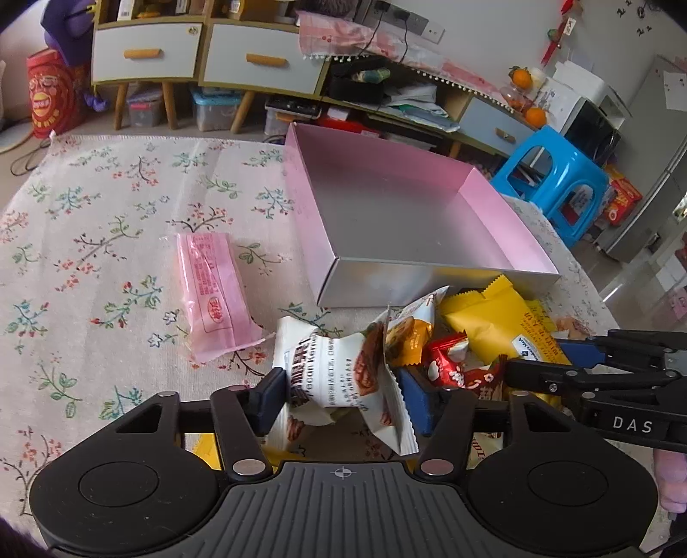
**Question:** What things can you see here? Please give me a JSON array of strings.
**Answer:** ["black gripper", "floral tablecloth", "open pink and grey box", "pink packet", "yellow packet", "red packet", "white and brown packet", "blue plastic stool", "cabinet with drawers", "plastic storage bins", "orange fruits"]

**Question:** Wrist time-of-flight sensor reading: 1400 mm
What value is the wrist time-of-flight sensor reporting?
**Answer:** The wrist time-of-flight sensor reports 1400 mm.

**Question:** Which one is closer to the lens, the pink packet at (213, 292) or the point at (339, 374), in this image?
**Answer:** the point at (339, 374)

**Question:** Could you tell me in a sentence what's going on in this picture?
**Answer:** A black robot gripper is holding a shiny, crinkled packet over a table with a flowery cloth, with an open box and other snack packets nearby.

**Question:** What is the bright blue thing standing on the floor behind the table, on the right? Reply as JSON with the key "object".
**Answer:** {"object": "plastic stool"}

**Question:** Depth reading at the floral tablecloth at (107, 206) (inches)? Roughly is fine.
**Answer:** around 8 inches

